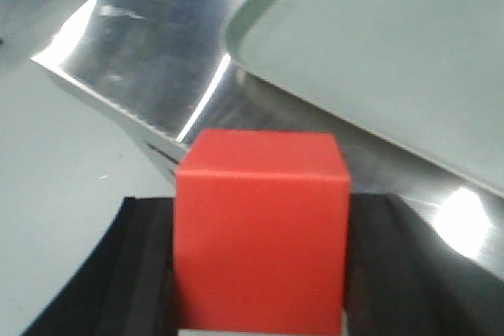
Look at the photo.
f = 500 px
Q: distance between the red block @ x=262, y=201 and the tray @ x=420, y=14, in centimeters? Around 27.2 centimeters, point to point.
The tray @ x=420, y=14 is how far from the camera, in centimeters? 33.1 centimeters, roughly.
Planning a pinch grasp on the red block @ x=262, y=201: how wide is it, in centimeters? About 3.2 centimeters.
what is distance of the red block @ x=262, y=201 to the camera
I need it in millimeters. Somewhere near 92 millimeters.
